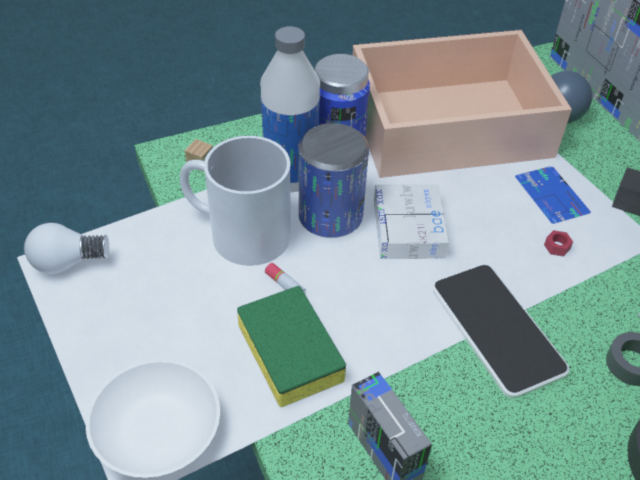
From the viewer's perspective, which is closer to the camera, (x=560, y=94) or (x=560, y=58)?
(x=560, y=94)

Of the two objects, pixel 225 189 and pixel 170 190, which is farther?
pixel 170 190

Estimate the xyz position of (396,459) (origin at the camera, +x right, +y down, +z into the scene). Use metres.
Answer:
(0.063, 0.180, 0.648)

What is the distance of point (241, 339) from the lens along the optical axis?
0.79m

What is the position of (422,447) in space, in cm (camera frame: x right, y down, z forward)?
(8.3, 16.8, 64.0)

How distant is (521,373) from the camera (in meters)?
0.76

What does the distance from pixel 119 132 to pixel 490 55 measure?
1355mm

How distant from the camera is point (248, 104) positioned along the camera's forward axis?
225.4 centimetres

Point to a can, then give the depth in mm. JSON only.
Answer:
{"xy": [332, 179], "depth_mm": 812}

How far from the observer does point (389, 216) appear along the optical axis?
87.2 centimetres

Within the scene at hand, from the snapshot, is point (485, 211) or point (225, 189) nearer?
point (225, 189)

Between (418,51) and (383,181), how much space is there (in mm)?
195

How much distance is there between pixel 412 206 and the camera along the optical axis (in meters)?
0.88

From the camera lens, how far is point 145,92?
2280mm

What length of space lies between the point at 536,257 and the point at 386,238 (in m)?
0.17

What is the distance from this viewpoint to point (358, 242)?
0.88m

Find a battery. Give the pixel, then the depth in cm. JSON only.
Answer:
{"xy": [281, 277], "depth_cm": 82.7}

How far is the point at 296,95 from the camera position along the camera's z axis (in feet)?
2.73

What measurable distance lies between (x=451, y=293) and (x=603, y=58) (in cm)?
42.2
